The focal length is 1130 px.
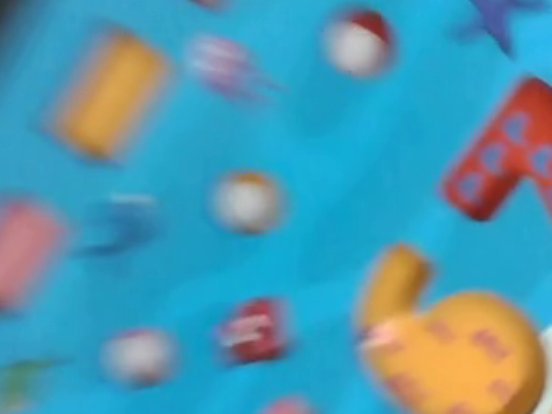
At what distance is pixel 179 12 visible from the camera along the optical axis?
21.8 cm

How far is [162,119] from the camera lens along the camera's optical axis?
0.22 meters

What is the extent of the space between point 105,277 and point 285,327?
0.123 feet

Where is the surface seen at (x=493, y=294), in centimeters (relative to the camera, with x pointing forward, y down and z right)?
(21.1, 1.6, 4.1)

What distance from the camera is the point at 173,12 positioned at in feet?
0.72

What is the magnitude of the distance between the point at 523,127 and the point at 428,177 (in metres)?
0.02

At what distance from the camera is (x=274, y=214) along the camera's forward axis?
21.7 centimetres

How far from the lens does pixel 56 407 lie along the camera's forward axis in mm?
231

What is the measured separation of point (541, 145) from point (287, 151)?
1.87 inches

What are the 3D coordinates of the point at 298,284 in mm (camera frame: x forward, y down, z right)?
(218, 15, 4)

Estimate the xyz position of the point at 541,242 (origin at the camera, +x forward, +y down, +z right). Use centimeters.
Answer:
(20.8, 0.7, 4.9)

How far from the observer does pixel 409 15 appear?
8.23 inches

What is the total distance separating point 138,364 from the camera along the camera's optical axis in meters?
0.23

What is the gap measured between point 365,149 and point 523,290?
0.130 ft

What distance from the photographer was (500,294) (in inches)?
8.31

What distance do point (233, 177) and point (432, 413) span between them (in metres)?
0.06

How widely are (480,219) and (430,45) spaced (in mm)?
34

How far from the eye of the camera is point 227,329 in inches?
8.71
